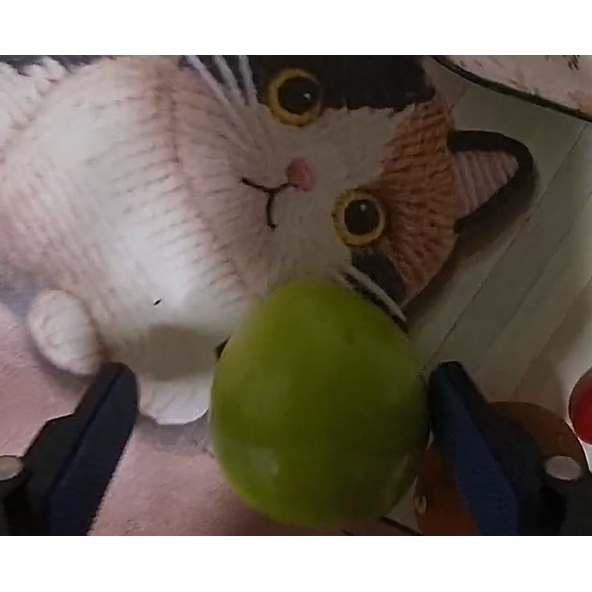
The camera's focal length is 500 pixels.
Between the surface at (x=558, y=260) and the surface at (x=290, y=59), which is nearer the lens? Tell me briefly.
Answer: The surface at (x=290, y=59), by the look of it.
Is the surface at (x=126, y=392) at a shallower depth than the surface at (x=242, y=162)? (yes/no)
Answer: yes
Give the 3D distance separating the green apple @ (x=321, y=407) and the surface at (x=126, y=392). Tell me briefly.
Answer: Looks like 4.4 centimeters.
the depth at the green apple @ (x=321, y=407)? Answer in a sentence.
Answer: It's 10.0 centimeters away.
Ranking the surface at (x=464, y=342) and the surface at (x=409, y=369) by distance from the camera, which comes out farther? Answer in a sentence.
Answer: The surface at (x=464, y=342) lies farther out.
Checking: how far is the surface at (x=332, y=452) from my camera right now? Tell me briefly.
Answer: 10.0 centimeters from the camera.
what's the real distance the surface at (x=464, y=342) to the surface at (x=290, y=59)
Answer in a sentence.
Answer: That's roughly 10.2 centimeters.
